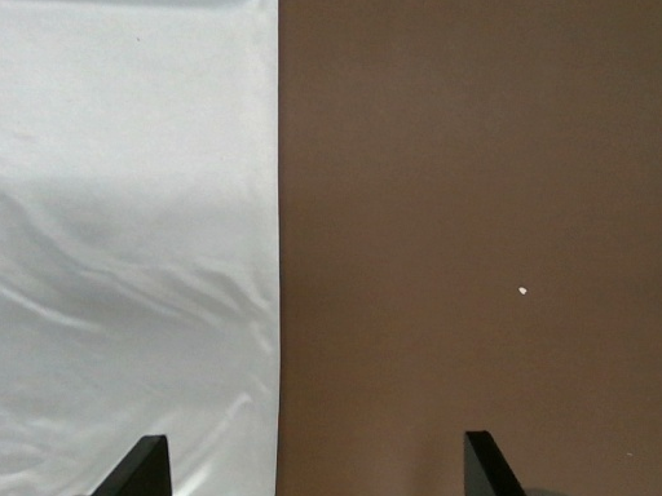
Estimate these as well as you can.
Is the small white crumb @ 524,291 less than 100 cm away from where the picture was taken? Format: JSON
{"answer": true}

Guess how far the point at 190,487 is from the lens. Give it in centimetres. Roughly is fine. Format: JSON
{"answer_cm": 65}

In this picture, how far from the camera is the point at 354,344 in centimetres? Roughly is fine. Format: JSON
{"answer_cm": 62}

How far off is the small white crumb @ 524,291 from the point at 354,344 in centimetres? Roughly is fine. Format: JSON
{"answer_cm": 22}

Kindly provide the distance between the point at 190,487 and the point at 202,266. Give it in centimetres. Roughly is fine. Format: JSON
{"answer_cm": 30}

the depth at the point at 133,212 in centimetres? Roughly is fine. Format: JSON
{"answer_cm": 58}

